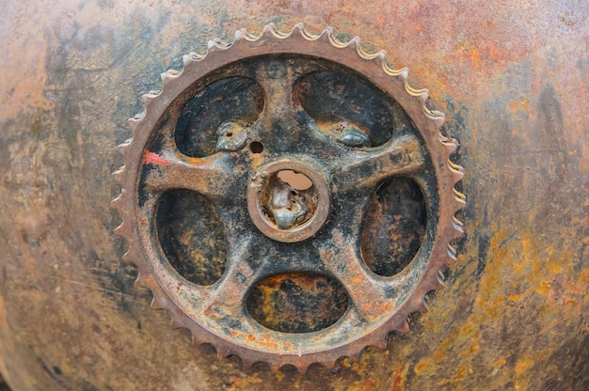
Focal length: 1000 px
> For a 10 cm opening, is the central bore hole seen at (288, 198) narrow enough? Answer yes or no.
Yes.
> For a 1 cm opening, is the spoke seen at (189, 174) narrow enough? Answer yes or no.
No.
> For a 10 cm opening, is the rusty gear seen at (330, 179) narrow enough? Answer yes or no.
No.
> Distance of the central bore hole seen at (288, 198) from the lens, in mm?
About 845 mm.
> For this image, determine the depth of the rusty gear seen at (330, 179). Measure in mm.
About 840 mm.
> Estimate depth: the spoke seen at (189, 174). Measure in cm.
About 84.4 cm.
